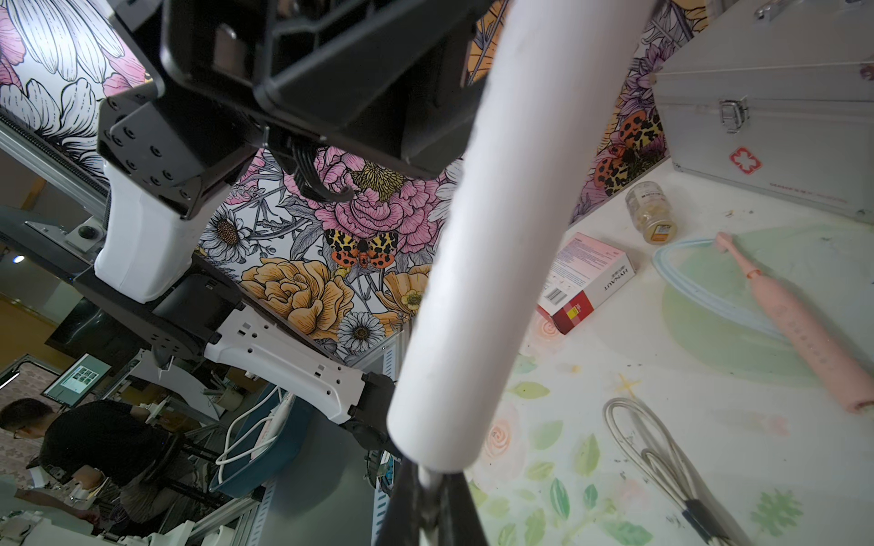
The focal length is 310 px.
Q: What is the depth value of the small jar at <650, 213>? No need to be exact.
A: Approximately 43cm.
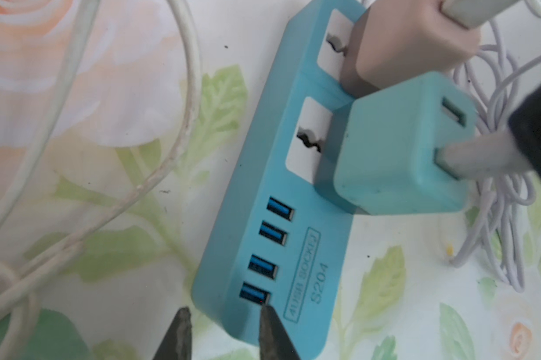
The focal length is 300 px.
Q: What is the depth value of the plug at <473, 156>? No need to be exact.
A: Approximately 8cm.
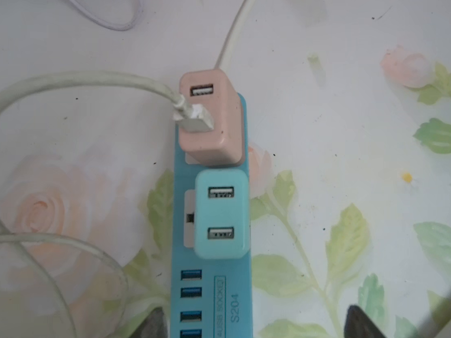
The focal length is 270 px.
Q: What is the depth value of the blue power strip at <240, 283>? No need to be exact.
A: Approximately 17cm.
